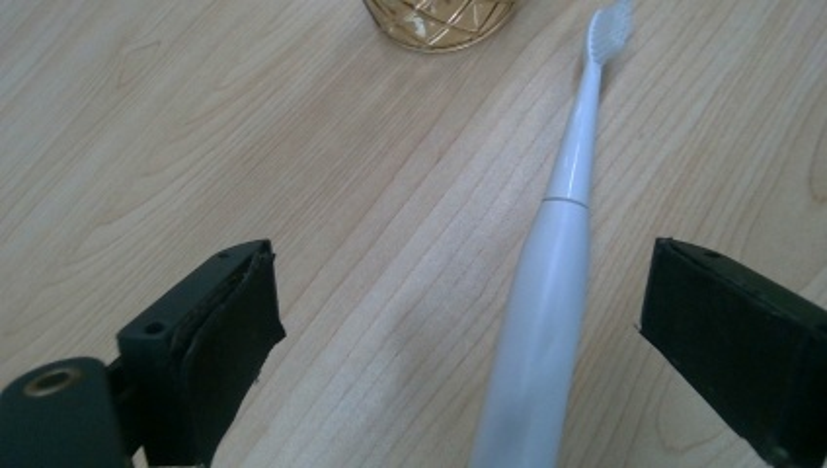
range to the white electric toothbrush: 13.4 centimeters
